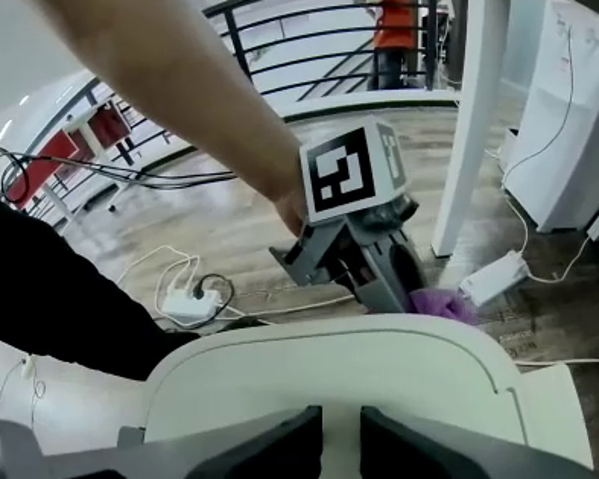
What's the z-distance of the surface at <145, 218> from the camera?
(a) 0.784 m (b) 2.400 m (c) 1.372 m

(c)

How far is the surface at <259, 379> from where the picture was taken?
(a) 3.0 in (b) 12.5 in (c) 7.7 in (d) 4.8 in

(d)

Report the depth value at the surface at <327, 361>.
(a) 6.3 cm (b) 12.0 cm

(b)

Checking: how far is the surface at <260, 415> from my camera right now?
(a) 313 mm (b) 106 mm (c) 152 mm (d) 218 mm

(b)

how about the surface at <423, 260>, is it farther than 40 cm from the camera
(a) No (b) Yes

(b)

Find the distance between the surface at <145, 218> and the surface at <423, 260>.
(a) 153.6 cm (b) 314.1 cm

(a)

